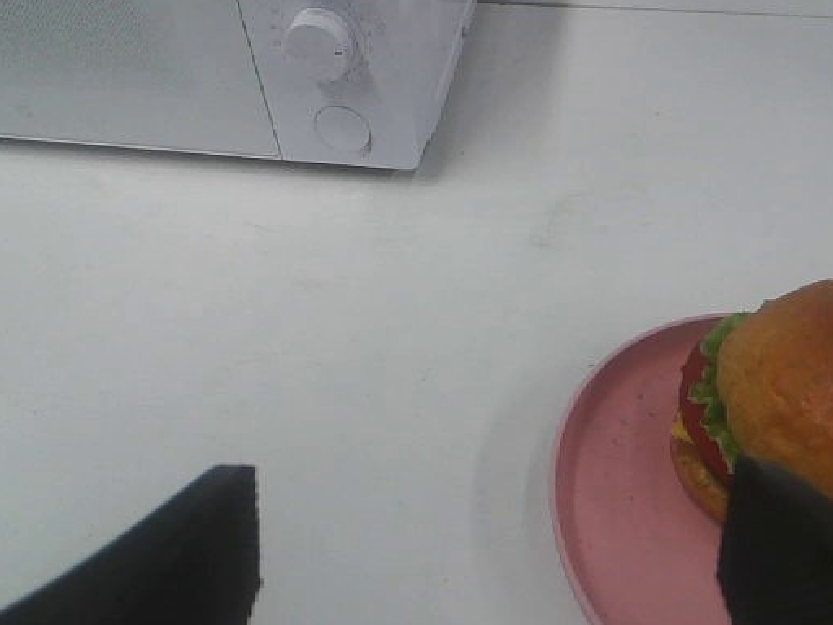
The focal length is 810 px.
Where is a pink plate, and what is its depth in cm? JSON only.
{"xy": [636, 541], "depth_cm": 37.5}
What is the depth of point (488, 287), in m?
0.483
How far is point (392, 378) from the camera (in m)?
0.442
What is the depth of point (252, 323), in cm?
47.0
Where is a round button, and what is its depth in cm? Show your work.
Location: (344, 129)
Endpoints: (316, 129), (370, 129)
Size in the image = 370 − 316 = 54 px
Physical size ≈ 3.5 cm
Depth = focal length × physical size ÷ size in the image = 810 × 3.5 ÷ 54 = 52.5 cm
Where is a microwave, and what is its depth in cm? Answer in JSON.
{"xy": [303, 56], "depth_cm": 45.5}
